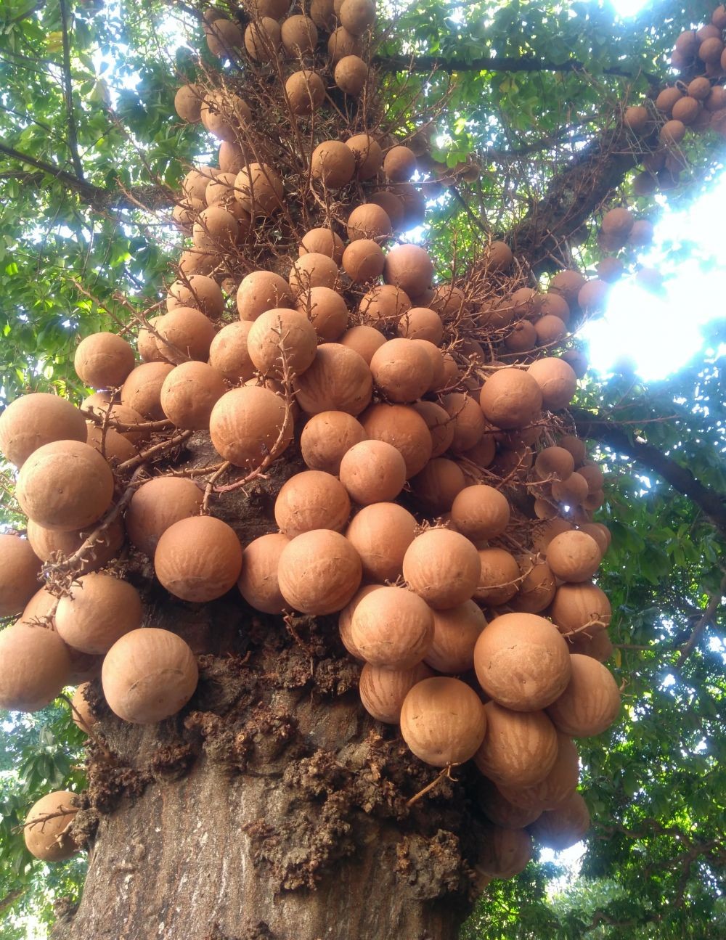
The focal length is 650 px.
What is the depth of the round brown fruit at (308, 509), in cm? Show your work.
Edges: (274, 504), (351, 504)
Physical size ≈ 18.5 cm
Size in the image = 351 - 274 = 77 px
Depth = focal length * physical size / size in the image = 650 * 18.5 / 77 = 156.2 cm
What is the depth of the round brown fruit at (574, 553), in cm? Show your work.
Edges: (545, 555), (602, 555)
Physical size ≈ 15.9 cm
Size in the image = 602 - 545 = 57 px
Depth = focal length * physical size / size in the image = 650 * 15.9 / 57 = 181.3 cm
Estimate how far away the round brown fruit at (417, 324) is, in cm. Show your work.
Edges: (398, 323), (443, 334)
Physical size ≈ 15.3 cm
Size in the image = sqrt((443 - 398)^2 + (334 - 323)^2) = 46 px
Depth = focal length * physical size / size in the image = 650 * 15.3 / 46 = 216.2 cm
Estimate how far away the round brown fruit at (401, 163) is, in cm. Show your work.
Edges: (399, 145), (399, 182)
Physical size ≈ 16.6 cm
Size in the image = 182 - 145 = 37 px
Depth = focal length * physical size / size in the image = 650 * 16.6 / 37 = 291.6 cm
